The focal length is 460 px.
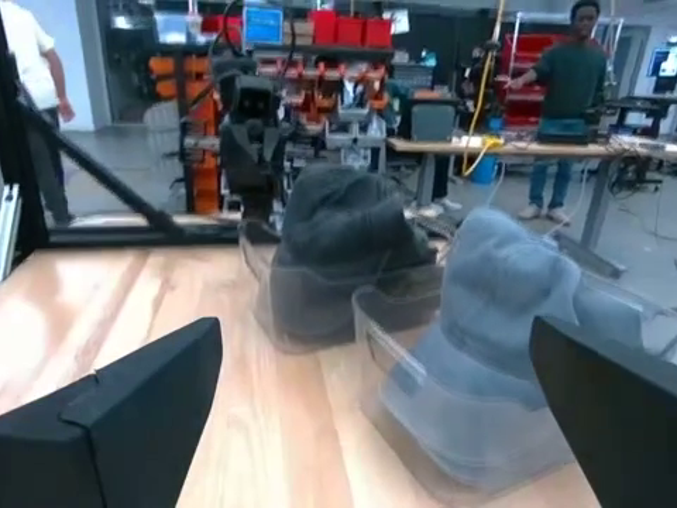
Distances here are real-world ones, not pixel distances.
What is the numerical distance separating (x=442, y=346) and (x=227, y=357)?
0.759 ft

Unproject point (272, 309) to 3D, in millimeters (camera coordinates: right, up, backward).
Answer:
(-74, -63, -514)

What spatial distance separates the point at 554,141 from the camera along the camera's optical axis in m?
2.46

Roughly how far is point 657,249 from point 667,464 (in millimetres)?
3534

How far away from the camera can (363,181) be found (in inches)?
19.84

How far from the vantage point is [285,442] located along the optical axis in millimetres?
384

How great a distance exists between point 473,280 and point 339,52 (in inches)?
77.72

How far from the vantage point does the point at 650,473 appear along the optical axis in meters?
0.07

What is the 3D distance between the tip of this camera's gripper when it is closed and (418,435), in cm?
26.9

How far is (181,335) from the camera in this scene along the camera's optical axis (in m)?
0.09

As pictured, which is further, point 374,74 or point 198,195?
point 198,195

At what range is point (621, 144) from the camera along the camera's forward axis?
246.5cm

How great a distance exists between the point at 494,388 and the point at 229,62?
52.3cm

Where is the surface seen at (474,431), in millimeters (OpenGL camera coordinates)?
(96, -125, -321)

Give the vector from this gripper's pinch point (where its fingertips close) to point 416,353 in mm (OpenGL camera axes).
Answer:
(60, -69, -294)

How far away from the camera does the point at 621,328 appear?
352 millimetres

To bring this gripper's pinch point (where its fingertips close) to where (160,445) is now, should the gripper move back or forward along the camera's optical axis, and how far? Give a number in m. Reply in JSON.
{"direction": "back", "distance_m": 0.032}

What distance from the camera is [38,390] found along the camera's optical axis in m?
0.43

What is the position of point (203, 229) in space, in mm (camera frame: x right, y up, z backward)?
(-235, 43, -788)

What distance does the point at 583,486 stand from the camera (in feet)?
1.17

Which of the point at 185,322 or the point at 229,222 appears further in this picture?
the point at 229,222

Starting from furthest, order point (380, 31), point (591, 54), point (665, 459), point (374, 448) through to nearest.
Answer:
point (591, 54) > point (380, 31) > point (374, 448) > point (665, 459)

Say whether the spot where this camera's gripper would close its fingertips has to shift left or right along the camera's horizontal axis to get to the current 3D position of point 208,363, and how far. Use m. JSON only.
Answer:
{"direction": "left", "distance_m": 0.036}

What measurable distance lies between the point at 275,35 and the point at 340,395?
2.00 meters

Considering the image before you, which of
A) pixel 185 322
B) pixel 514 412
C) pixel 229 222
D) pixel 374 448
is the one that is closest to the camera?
pixel 514 412

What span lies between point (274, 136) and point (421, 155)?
2032 millimetres

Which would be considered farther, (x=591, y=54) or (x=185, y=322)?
(x=591, y=54)
